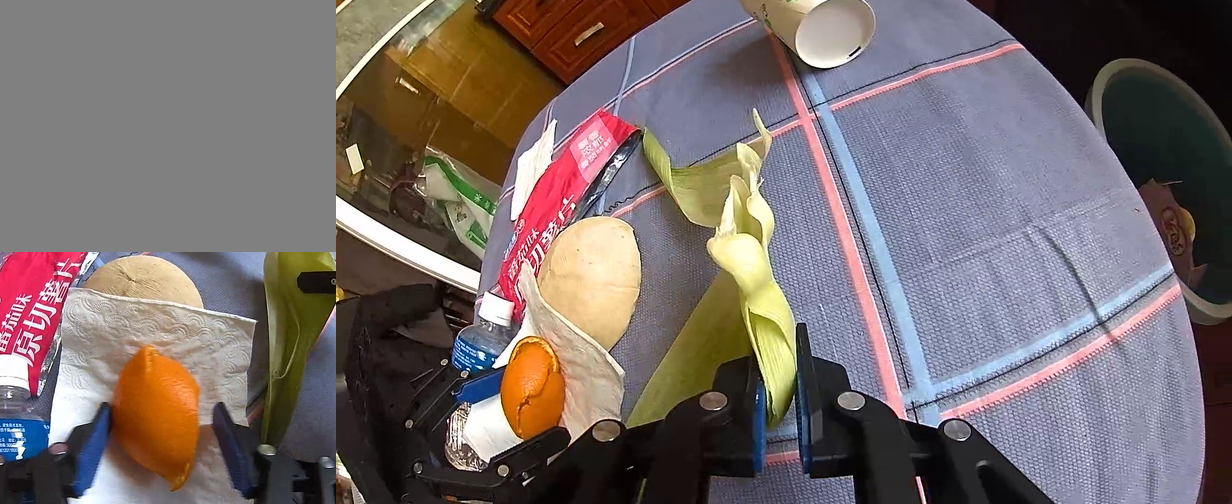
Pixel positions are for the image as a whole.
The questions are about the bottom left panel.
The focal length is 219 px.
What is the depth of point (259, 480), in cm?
6.2
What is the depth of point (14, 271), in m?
0.161
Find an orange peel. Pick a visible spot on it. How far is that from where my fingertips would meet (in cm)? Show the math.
Where the fingertips would meet: pixel (160, 410), depth ≈ 13.1 cm
Orange peel: pixel (156, 406), depth ≈ 9.8 cm
Forward = object depth − fingertip depth = 9.8 − 13.1 = -3.3 cm
Right of the fingertips ≈ -0.2 cm
Down from the fingertips ≈ -1.0 cm
Straight-line distance = √(forward² + right² + down²) = √((-3.3)² + (-0.2)² + (-1.0)²) = 3.5 cm
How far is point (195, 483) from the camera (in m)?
0.116
